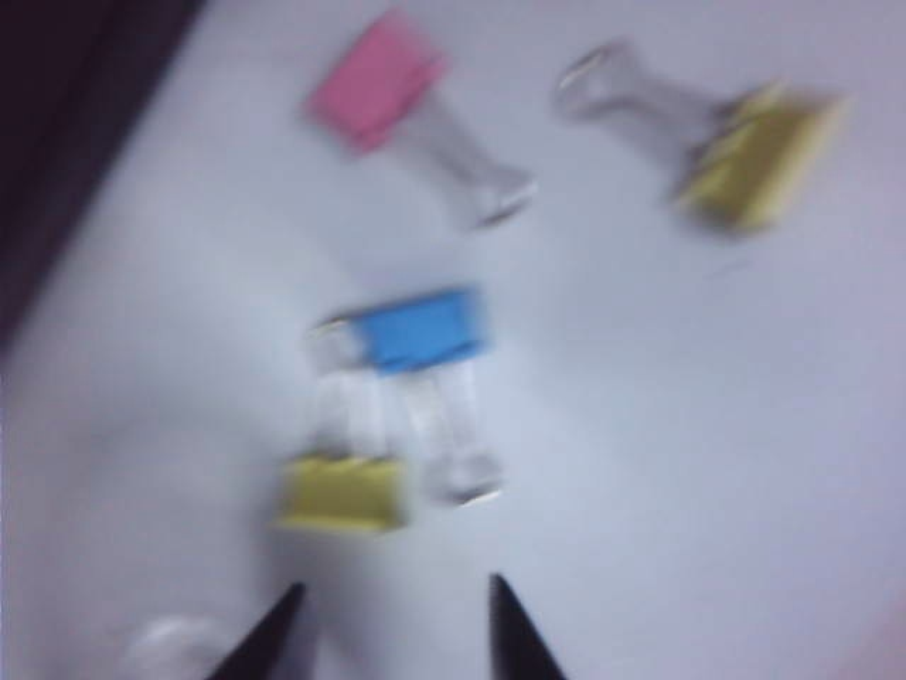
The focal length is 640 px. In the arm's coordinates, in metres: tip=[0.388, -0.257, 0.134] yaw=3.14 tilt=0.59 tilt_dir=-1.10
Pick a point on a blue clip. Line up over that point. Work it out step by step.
Blue clip: pixel (429, 332)
Where the gripper would land: (490, 513)
Offset right in the picture ≈ -0.012 m
Offset up in the picture ≈ 0.041 m
Picture right, in the arm's axes = (cos(yaw), sin(yaw)) = (cos(3.14), sin(3.14)) = (-1.000, 0.002)
Picture up, in the arm's axes = (-sin(yaw), cos(yaw)) = (-0.002, -1.000)
Move = offset right × picture right + offset up × picture up = -0.012 × (-1.000, 0.002) + 0.041 × (-0.002, -1.000) = (0.012, -0.041) m
Target = tip + move = (0.388, -0.257) + (0.012, -0.041) = (0.400, -0.298) m
Distance to move = √(0.012² + (-0.041)²) = 0.043 m
Lined up already (within 0.02 m)? 0.043 ≥ 0.02, so no
